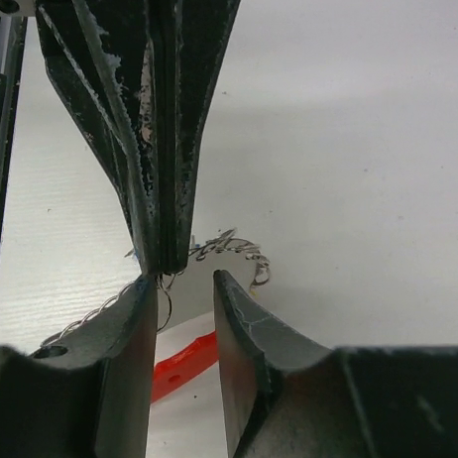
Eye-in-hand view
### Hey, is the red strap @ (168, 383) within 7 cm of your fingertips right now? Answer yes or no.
No

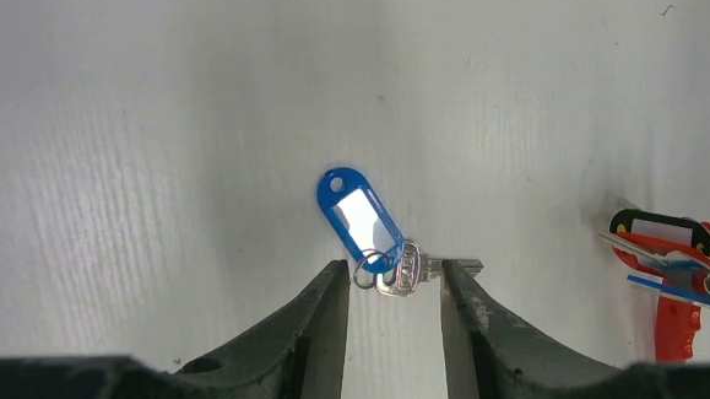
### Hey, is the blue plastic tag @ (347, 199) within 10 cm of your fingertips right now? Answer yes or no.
Yes

